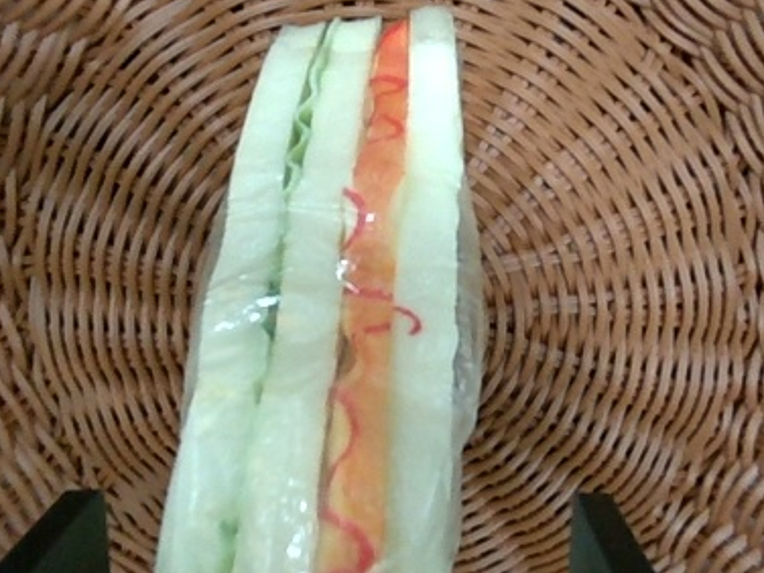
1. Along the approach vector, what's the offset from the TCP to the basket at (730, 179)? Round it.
0.07 meters
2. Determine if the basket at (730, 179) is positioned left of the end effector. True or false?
false
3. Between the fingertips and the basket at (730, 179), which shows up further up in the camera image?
the basket at (730, 179)
